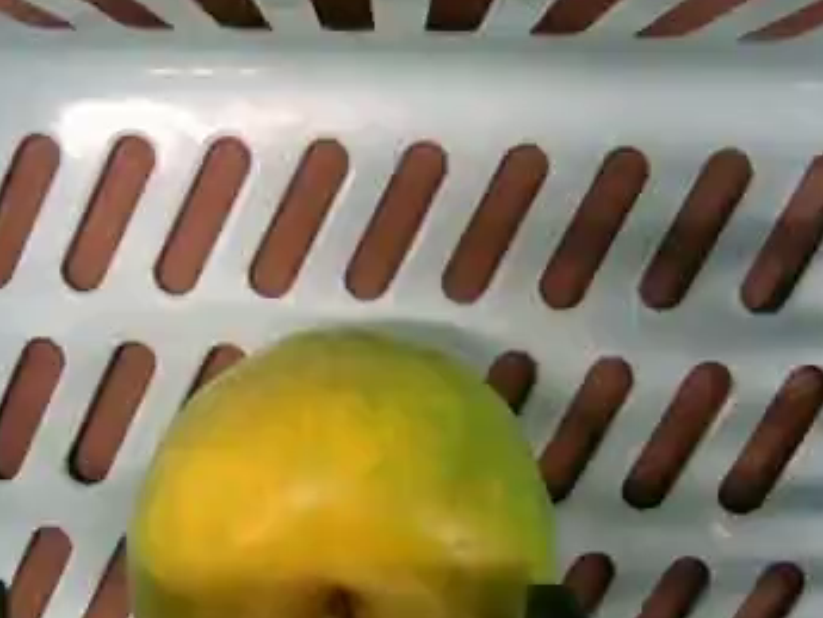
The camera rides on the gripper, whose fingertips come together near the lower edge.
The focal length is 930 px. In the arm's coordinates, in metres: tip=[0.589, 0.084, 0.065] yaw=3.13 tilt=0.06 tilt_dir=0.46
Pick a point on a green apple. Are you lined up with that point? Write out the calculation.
Green apple: pixel (342, 554)
Going straight down, the gripper lands at: (272, 602)
Offset right in the picture ≈ 0.012 m
Offset up in the picture ≈ 0.011 m
Picture right, in the arm's axes = (cos(yaw), sin(yaw)) = (cos(3.13), sin(3.13)) = (-1.000, 0.012)
Picture up, in the arm's axes = (-sin(yaw), cos(yaw)) = (-0.012, -1.000)
Move = offset right × picture right + offset up × picture up = 0.012 × (-1.000, 0.012) + 0.011 × (-0.012, -1.000) = (-0.012, -0.011) m
New position = tip + move = (0.589, 0.084) + (-0.012, -0.011) = (0.577, 0.073) m
Distance to move = √((-0.012)² + (-0.011)²) = 0.016 m
Lined up (within 0.02 m)? 0.016 < 0.02, so yes
